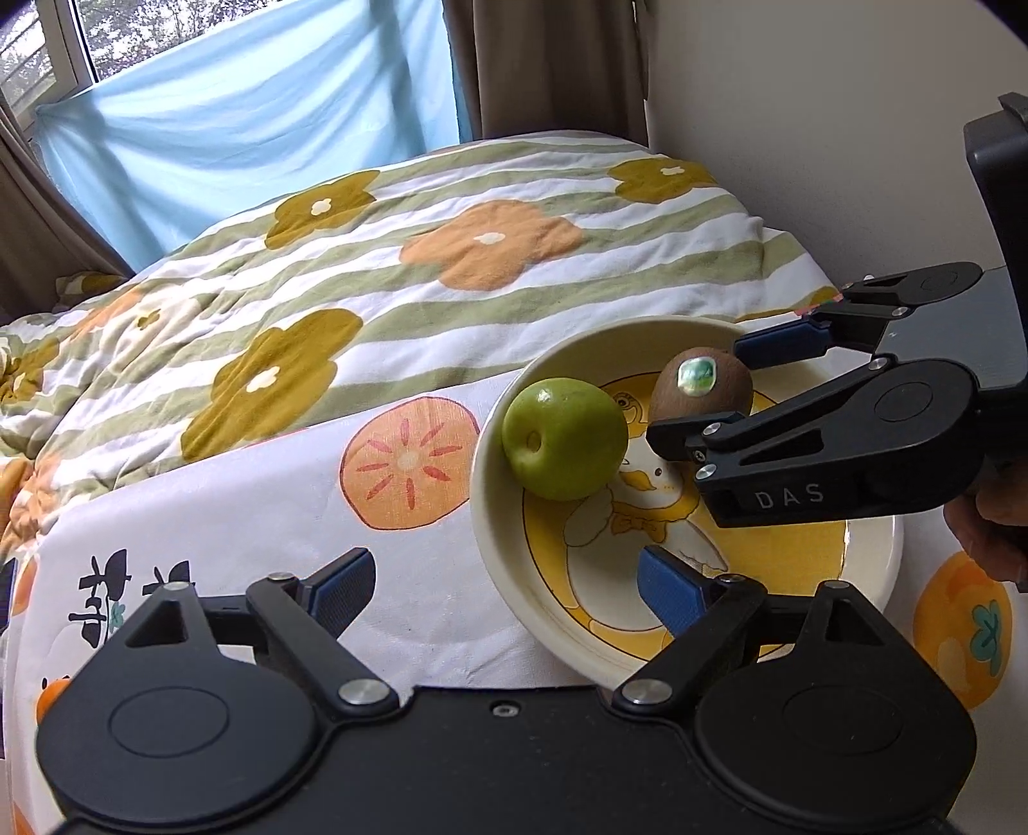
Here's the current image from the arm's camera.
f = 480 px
<question>How wide should I open the fingers to get around the green apple? Round it.</question>
<answer>Approximately 5 centimeters</answer>
<question>Looking at this photo, what's the depth of the green apple? Round it.</question>
<answer>Approximately 19 centimeters</answer>
